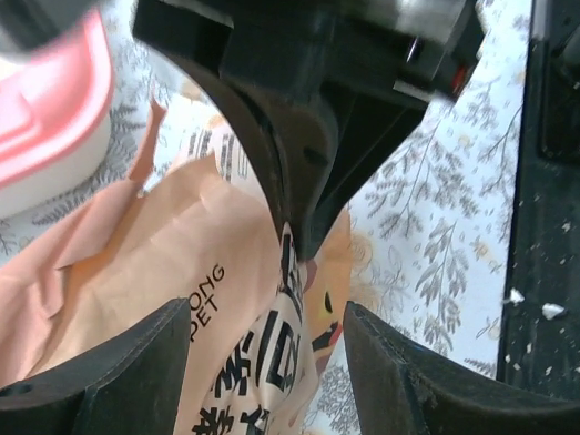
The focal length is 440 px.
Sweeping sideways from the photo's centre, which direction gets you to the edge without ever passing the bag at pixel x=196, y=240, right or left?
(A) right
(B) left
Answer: A
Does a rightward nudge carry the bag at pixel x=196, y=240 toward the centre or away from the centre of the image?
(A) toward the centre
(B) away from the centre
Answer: A
